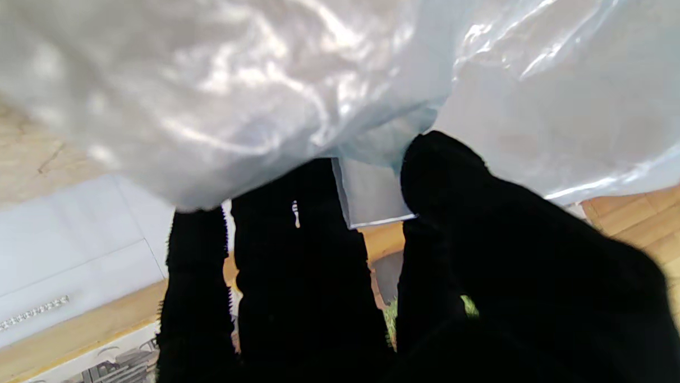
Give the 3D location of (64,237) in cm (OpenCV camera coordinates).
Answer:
(-29.8, 5.0, 32.6)

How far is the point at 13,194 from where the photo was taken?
0.920 feet

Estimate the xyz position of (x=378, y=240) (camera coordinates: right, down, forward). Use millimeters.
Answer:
(48, 61, 382)

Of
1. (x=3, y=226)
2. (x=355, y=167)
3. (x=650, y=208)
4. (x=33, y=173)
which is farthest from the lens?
(x=650, y=208)

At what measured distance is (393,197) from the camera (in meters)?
0.115

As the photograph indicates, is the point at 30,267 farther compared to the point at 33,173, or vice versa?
the point at 30,267

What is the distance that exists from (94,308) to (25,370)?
83 mm

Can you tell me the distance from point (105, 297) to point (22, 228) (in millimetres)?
111

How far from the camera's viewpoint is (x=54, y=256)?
32.3 centimetres

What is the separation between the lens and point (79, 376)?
0.317 meters

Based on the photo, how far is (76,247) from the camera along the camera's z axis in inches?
12.94

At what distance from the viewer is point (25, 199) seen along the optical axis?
304 millimetres

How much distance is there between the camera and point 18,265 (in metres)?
0.315

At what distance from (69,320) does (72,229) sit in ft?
0.317

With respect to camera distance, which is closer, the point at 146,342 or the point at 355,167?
the point at 355,167

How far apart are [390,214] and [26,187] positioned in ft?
1.149

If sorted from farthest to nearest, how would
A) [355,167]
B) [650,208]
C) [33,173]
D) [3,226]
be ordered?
[650,208]
[3,226]
[33,173]
[355,167]

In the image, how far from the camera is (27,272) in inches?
12.48

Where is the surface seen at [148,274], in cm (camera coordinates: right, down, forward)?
(-21.5, 9.4, 34.2)

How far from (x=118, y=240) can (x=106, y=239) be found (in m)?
0.012

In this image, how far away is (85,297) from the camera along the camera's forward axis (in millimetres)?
327

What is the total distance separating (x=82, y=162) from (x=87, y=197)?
0.086 m

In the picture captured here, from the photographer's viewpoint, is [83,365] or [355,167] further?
[83,365]
